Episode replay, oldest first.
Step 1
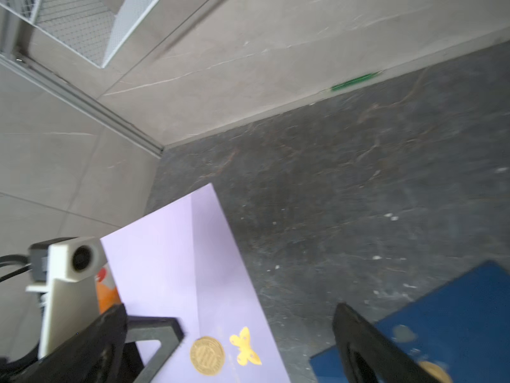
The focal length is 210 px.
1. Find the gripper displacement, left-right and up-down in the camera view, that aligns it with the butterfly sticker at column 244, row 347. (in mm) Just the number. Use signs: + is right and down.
(7, 62)
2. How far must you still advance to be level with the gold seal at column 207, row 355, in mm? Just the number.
23
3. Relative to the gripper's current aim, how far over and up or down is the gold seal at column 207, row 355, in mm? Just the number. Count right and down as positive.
(-18, 72)
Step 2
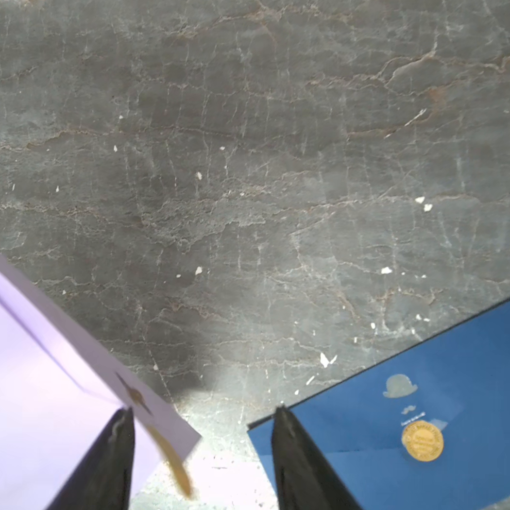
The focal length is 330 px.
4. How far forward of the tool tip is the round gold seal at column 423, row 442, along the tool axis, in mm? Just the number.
84
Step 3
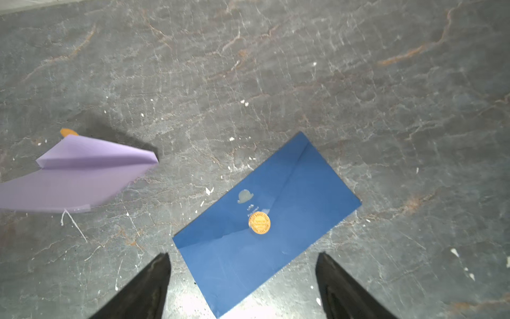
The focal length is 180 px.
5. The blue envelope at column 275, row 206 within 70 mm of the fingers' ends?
no
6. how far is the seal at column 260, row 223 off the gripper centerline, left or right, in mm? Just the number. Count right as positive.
17
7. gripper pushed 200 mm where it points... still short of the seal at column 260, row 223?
no
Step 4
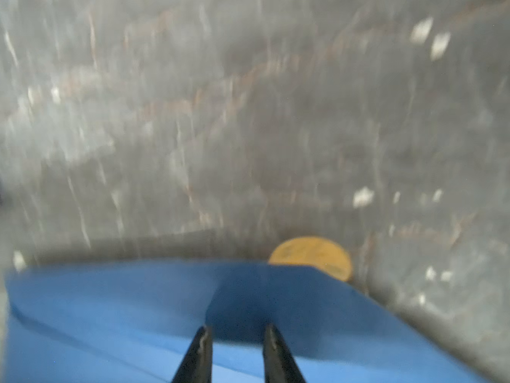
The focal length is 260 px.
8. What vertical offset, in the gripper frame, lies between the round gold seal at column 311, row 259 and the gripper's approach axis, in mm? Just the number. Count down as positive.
-25
